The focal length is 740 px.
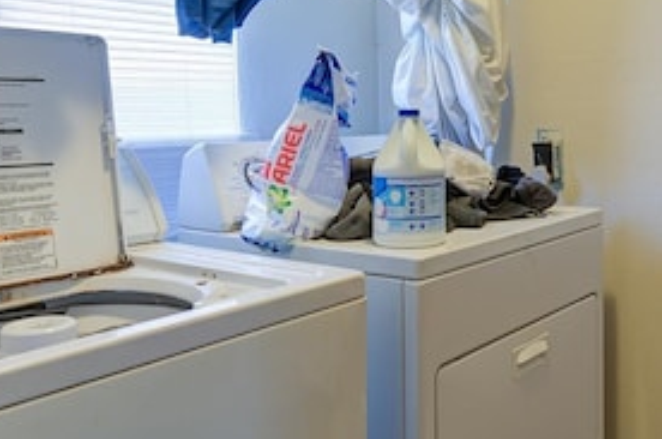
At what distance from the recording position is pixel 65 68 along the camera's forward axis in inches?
55.1

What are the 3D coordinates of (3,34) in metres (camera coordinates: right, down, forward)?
(-0.52, -0.31, 1.33)

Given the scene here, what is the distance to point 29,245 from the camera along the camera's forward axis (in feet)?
4.38

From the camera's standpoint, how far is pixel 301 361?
114cm

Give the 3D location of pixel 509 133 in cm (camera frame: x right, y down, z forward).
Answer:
(55, -26, 220)

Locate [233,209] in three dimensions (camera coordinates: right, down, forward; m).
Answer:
(-0.20, -0.03, 1.73)

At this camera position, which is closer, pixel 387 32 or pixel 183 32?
pixel 183 32

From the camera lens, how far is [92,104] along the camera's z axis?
56.4 inches

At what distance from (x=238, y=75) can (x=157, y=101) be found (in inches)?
9.2

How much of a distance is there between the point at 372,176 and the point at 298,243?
0.20 meters

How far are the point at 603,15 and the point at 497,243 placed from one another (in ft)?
2.87

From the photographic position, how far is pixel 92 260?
1401 mm

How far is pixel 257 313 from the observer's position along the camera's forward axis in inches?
42.5

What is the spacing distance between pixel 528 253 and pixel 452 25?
709 mm

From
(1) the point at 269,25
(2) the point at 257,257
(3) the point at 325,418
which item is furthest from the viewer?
(1) the point at 269,25

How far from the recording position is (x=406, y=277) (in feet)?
4.40

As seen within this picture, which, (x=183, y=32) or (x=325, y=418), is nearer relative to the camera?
(x=325, y=418)

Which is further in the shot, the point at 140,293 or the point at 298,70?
the point at 298,70

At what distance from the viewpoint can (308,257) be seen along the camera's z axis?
59.3 inches

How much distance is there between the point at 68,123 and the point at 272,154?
37cm

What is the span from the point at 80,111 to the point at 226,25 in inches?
12.6

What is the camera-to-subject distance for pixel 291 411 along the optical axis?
3.71 feet

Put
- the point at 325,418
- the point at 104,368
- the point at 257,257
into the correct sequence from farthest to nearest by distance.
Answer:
the point at 257,257, the point at 325,418, the point at 104,368
